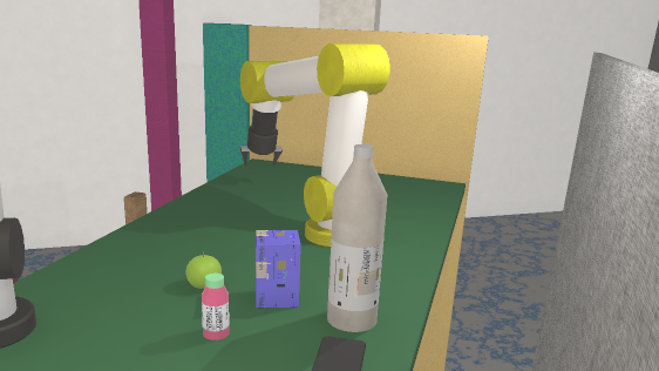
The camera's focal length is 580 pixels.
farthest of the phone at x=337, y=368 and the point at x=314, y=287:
The point at x=314, y=287
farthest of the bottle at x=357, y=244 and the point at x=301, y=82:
The point at x=301, y=82
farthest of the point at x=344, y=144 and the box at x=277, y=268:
The point at x=344, y=144
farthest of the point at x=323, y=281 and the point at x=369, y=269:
The point at x=323, y=281
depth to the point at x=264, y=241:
101.0 centimeters
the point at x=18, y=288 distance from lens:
105.7 centimeters
